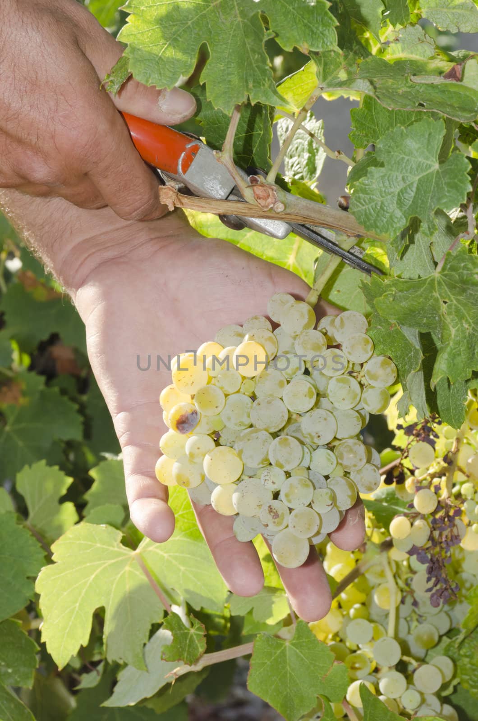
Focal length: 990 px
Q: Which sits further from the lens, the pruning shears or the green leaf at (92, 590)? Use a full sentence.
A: Comparing how far the green leaf at (92, 590) and the pruning shears are from the camera, the farther is the green leaf.
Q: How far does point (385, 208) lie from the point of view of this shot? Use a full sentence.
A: Looking through the camera, point (385, 208) is about 0.357 metres away.
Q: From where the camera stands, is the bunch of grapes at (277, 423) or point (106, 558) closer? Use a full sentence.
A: Of the bunch of grapes at (277, 423) and point (106, 558), the lower depth value goes to the bunch of grapes at (277, 423).
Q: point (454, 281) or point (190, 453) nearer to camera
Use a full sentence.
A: In this photo, of point (454, 281) and point (190, 453), the one closer to the camera is point (454, 281).
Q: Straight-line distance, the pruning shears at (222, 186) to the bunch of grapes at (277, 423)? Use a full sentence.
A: The direct distance between the pruning shears at (222, 186) and the bunch of grapes at (277, 423) works out to 0.110 metres.
